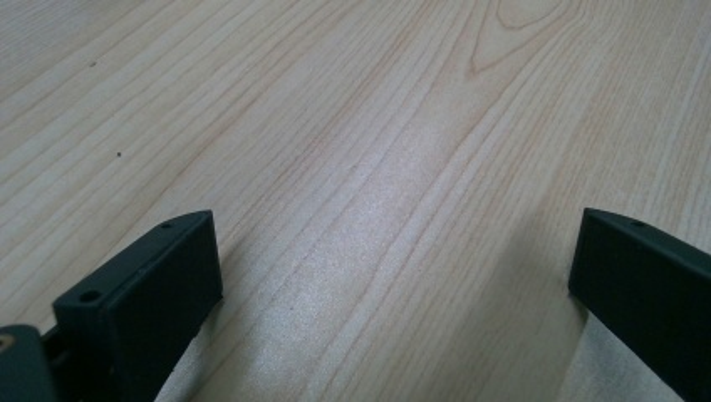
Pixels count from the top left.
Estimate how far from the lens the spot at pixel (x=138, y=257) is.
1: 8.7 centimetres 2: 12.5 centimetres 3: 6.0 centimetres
3: 6.0 centimetres
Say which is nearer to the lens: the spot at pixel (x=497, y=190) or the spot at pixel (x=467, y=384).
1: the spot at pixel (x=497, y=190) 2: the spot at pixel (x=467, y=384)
2: the spot at pixel (x=467, y=384)
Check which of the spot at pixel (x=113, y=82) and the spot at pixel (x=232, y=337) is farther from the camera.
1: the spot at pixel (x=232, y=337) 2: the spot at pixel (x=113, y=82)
2: the spot at pixel (x=113, y=82)
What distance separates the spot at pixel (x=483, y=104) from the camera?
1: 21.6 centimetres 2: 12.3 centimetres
2: 12.3 centimetres
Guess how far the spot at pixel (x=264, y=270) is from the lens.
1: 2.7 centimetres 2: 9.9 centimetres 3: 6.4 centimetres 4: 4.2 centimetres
2: 9.9 centimetres
